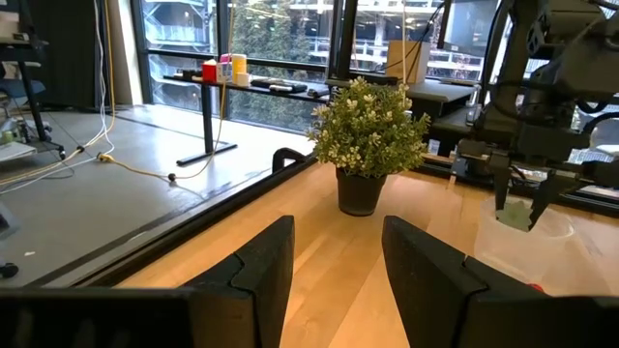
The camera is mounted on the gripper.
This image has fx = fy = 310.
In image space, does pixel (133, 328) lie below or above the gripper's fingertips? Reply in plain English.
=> In the shot, pixel (133, 328) is below the gripper's fingertips.
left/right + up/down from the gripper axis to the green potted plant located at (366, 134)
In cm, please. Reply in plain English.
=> Shift 6.5 cm right and 4.0 cm down.
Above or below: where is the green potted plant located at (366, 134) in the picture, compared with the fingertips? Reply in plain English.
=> The green potted plant located at (366, 134) appears above the fingertips in the picture.
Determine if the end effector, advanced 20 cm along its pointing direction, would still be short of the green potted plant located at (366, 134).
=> yes
